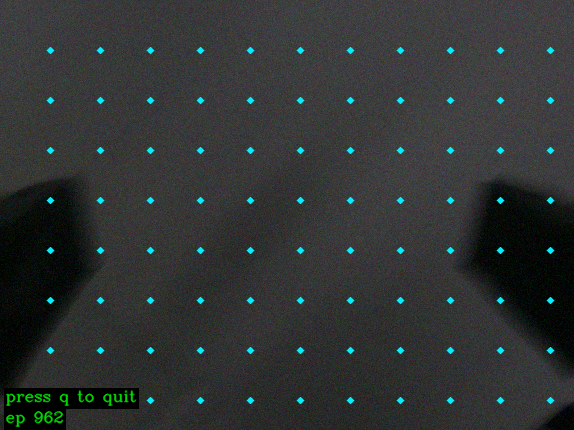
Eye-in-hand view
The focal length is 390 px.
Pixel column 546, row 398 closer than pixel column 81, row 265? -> No
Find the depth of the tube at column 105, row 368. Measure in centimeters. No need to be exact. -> 17
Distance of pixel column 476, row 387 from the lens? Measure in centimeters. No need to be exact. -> 19
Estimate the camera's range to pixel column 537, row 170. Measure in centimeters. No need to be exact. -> 18
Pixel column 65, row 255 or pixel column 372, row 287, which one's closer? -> pixel column 65, row 255
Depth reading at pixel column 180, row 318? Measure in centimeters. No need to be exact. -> 17
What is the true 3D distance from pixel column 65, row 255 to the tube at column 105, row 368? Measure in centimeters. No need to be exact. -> 12
